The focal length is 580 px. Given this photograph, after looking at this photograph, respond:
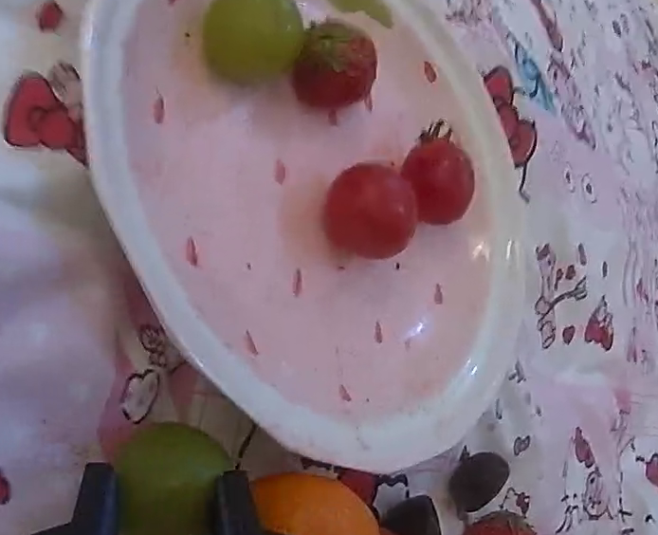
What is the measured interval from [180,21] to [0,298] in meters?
0.104

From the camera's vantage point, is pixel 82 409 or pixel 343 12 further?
pixel 343 12

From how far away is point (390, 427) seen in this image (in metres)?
0.176

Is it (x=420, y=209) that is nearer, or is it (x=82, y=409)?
(x=82, y=409)

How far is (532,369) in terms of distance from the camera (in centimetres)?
26.8

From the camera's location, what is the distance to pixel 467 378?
212 mm

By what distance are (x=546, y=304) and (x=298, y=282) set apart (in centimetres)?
16.6

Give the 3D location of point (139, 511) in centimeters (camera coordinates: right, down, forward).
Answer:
(-3.9, 5.2, 11.2)

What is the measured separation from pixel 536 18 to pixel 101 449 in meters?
0.376

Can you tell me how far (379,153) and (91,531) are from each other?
17.9 centimetres

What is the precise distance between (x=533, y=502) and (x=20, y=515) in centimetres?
22.2

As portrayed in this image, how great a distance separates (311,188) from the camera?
0.198m

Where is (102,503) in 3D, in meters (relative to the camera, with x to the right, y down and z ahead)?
(-0.040, 0.043, 0.095)

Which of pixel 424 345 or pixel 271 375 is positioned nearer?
pixel 271 375

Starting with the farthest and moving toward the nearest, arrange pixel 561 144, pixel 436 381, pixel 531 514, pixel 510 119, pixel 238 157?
pixel 561 144, pixel 510 119, pixel 531 514, pixel 436 381, pixel 238 157

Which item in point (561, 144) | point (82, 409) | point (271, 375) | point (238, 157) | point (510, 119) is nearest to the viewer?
point (82, 409)

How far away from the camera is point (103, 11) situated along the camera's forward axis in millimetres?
125

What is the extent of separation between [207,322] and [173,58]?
0.262ft

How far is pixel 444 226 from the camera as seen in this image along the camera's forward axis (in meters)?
0.244

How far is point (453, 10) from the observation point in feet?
0.879

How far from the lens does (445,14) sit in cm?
26.2

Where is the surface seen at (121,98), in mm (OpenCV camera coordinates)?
(-50, -44, 137)

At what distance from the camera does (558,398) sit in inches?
11.19
